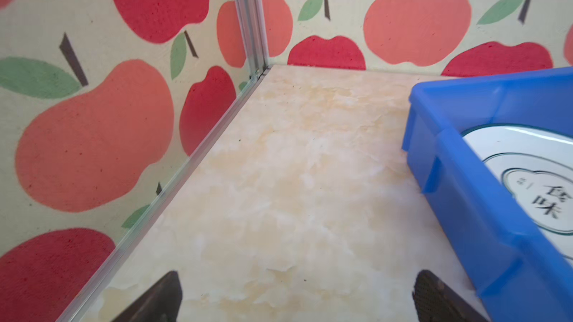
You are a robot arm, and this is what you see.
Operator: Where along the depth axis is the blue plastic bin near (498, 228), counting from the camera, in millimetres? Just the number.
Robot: 145
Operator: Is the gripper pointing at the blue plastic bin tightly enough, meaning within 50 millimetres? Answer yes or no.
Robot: No.
